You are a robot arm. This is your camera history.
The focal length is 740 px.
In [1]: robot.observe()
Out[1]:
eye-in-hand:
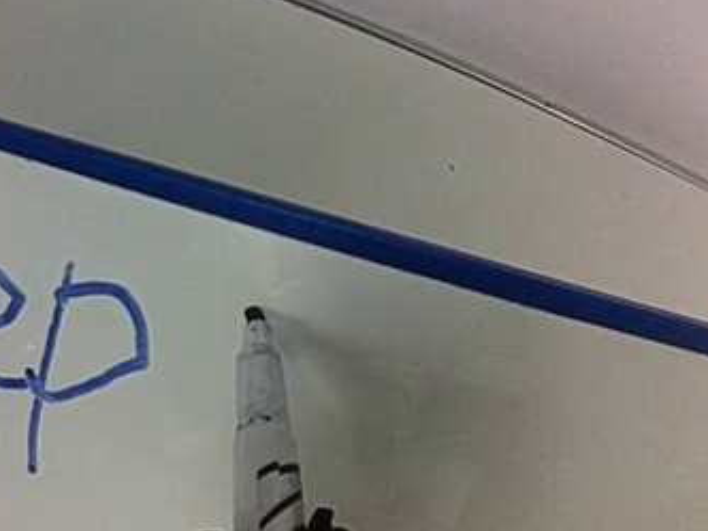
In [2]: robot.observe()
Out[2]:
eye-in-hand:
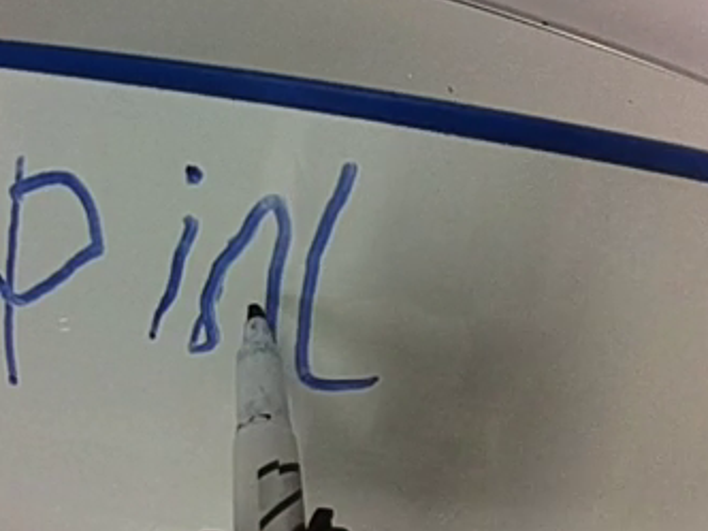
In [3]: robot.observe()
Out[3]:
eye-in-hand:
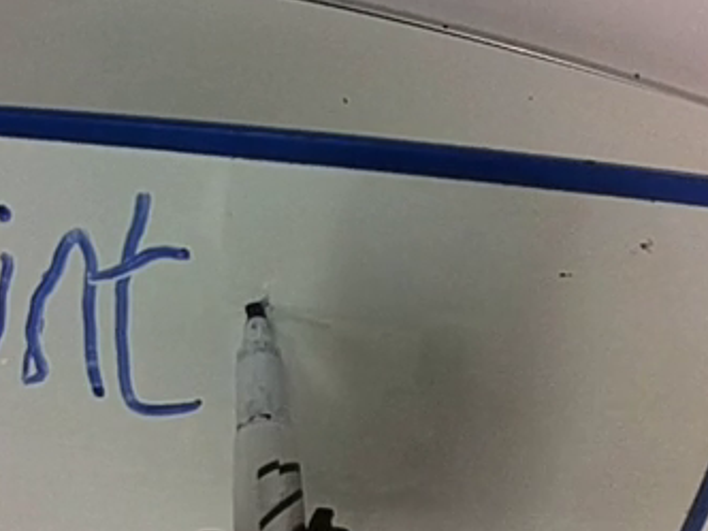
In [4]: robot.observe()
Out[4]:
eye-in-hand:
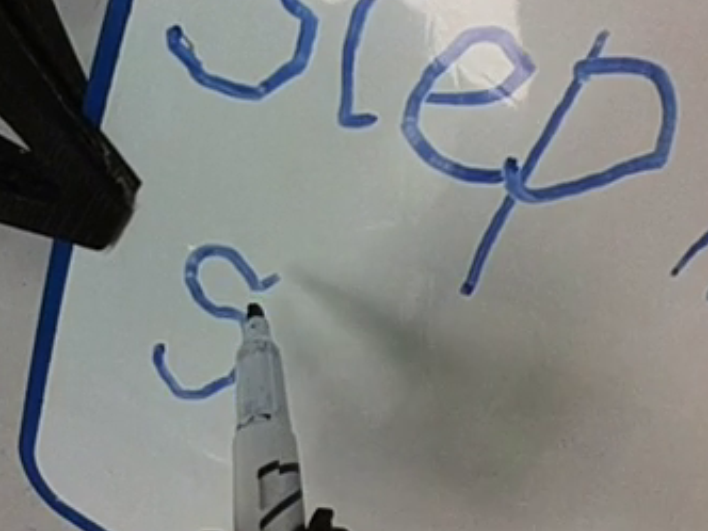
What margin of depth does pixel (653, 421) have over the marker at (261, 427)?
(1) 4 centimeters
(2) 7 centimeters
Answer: (1) 4 centimeters
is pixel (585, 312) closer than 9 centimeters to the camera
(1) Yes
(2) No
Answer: (2) No
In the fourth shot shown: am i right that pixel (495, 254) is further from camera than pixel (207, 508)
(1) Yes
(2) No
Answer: (2) No
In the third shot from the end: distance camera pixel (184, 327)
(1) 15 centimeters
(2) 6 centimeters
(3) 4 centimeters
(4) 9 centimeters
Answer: (1) 15 centimeters
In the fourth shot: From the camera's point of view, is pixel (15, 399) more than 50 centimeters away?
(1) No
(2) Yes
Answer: (1) No
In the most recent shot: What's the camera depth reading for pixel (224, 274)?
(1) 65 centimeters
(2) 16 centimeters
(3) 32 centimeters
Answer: (2) 16 centimeters
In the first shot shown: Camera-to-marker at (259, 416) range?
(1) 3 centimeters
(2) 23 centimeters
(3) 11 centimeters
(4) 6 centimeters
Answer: (3) 11 centimeters
